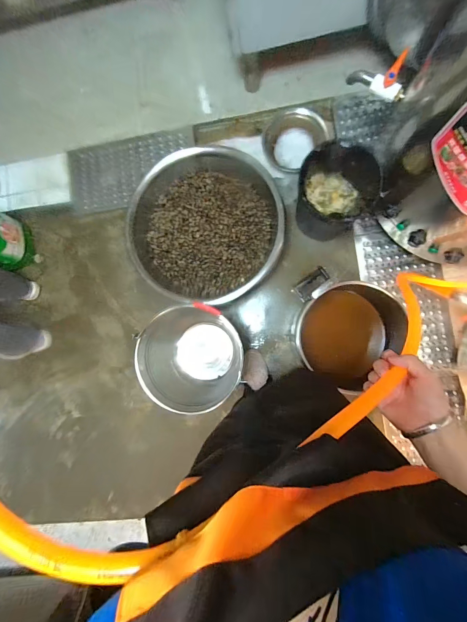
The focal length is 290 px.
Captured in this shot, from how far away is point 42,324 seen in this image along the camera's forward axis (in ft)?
4.191

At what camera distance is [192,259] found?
1.142 m

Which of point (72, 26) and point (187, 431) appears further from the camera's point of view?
point (72, 26)

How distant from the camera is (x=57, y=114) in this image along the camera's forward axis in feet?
4.801

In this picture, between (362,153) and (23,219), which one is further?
(23,219)

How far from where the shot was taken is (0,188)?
1.355 metres

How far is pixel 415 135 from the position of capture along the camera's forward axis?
2.671 feet

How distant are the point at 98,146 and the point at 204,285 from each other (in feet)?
2.687

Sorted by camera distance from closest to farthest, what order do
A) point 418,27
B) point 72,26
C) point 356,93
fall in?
point 418,27
point 356,93
point 72,26

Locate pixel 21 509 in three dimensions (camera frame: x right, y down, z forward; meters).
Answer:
(-0.856, 0.804, 1.182)

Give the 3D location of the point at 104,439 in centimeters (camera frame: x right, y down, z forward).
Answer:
(-52.8, 52.3, 119.3)

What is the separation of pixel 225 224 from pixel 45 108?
3.861ft

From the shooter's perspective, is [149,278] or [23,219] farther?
[23,219]

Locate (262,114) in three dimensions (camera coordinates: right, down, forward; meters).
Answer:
(0.116, -0.773, 1.153)

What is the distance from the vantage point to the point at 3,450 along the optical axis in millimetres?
1254

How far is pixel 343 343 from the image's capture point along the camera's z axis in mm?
1119

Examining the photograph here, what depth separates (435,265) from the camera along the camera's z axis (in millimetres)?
1118

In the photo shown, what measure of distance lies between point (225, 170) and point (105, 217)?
1.839ft

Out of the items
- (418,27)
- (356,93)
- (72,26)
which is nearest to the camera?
(418,27)

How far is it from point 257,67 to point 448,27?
2.312 feet

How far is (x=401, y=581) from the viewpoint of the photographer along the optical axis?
15.2cm

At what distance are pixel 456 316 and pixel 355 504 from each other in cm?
114.2

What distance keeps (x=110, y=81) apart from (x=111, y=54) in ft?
0.355
